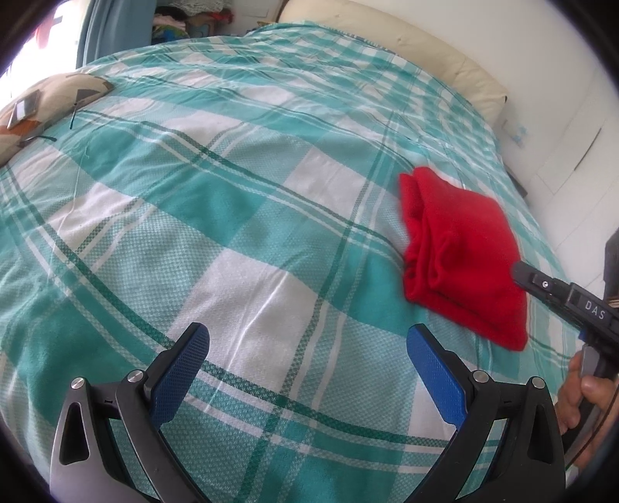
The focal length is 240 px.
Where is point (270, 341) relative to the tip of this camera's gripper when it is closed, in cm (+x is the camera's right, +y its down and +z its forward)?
(-2.2, 1.6, 0.7)

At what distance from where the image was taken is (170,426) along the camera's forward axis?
3.36 inches

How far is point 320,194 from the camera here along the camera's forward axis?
24.2cm

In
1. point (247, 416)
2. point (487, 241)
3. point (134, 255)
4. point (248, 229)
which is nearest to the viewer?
point (247, 416)

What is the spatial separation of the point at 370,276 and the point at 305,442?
139 mm

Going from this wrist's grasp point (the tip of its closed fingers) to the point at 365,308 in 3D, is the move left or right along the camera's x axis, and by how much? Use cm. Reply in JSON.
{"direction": "right", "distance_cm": 4.6}

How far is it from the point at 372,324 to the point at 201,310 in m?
0.12

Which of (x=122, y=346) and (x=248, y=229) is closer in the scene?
(x=122, y=346)

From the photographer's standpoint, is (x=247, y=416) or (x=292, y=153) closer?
(x=247, y=416)

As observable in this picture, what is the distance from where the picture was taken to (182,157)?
8.15 inches

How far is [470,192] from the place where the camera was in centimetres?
31.2

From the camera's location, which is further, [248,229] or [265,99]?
[265,99]

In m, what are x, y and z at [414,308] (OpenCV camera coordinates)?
(0.094, 0.045, 0.190)

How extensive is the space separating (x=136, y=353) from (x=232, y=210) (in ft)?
0.43

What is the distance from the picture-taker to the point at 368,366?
0.15 metres

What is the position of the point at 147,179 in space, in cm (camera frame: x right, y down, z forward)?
(-14.7, -7.2, 17.6)

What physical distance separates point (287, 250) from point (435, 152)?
0.43m

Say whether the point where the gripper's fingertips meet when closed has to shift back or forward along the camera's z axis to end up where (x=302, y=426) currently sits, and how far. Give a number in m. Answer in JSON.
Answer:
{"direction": "back", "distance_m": 0.021}

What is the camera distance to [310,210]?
0.22 meters

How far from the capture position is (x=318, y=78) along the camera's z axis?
55.7cm

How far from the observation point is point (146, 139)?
201 mm

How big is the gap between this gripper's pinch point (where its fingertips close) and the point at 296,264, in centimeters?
5.6

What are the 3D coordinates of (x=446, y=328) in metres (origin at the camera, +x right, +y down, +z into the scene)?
(0.129, 0.066, 0.187)

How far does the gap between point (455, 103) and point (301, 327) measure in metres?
1.54

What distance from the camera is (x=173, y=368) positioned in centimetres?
7.0

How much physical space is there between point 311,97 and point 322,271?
0.38 meters

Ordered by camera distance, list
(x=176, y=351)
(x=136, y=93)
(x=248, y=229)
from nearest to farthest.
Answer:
(x=176, y=351) < (x=248, y=229) < (x=136, y=93)
